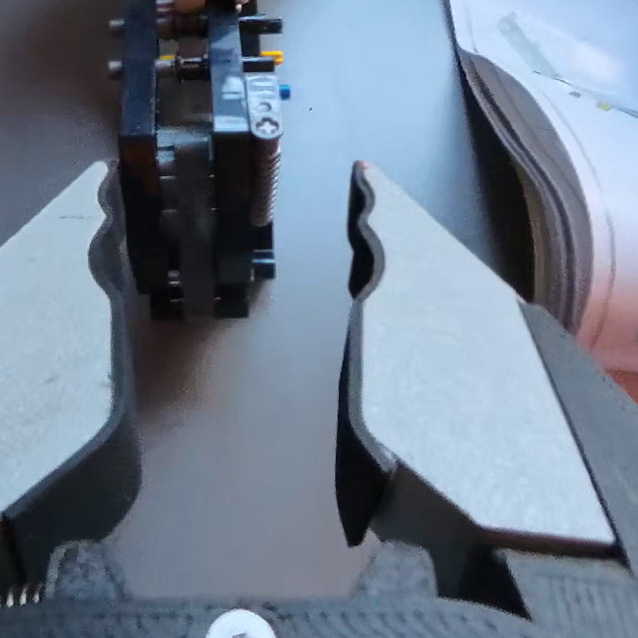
Of the lego assembly near (194, 191) and pixel (487, 449), the more distant from the viewpoint is the lego assembly near (194, 191).
Relative to the camera, pixel (253, 559) sits at a depth of 16.7 centimeters.
The depth of pixel (199, 555) is 16.4 centimeters.
The camera is separated from pixel (372, 2) by 22.5 centimeters.
From the look of it, pixel (532, 481) is 7.5 centimeters from the camera.
Pixel (614, 254) and the lego assembly near (194, 191) are 10.2 centimeters apart.
